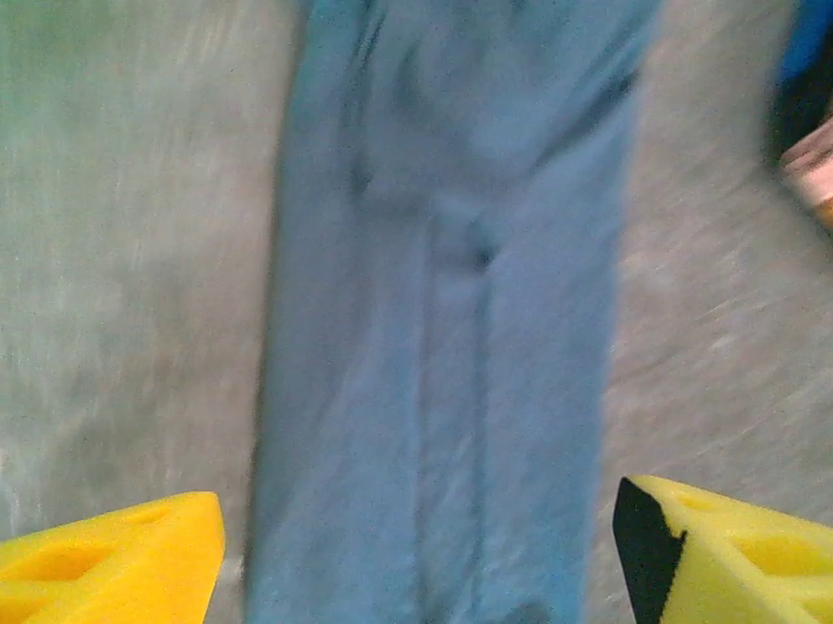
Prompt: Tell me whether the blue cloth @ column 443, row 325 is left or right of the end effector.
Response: Should be right.

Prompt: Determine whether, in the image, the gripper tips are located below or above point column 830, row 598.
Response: The gripper tips appear above point column 830, row 598 in the image.

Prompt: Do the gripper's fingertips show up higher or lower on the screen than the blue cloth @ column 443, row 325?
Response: In the picture, the gripper's fingertips appear lower than the blue cloth @ column 443, row 325.

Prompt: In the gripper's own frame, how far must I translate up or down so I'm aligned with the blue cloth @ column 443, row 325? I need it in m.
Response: You'd move 0.071 meters down.

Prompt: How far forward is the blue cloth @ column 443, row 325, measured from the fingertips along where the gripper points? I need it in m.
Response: Around 0.209 meters to go.

